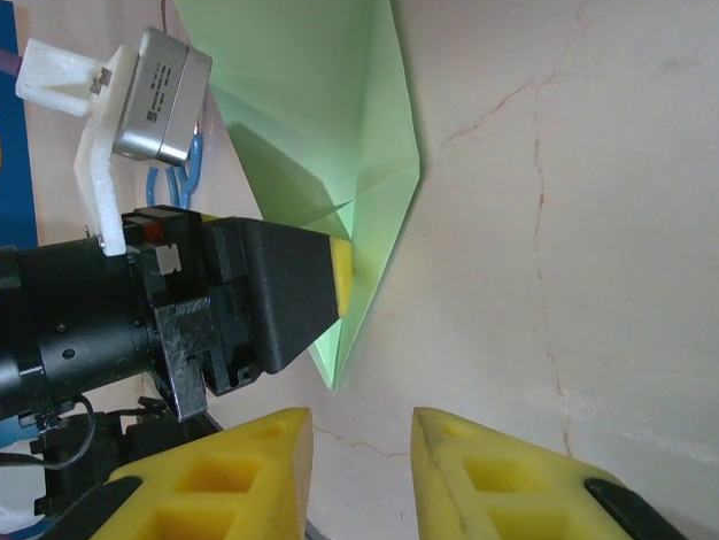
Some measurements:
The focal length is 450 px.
**What is the depth value of point column 655, row 224?**
About 4.4 in.

**Check if point column 527, row 487 is closer to camera than point column 620, row 463.**
Yes.

**Can you tell me whether point column 417, row 62 or point column 207, row 510 is closer to the camera?**
Point column 207, row 510.

**I need to know: is point column 271, row 141 nearer the camera than point column 616, row 243 is?**
No.

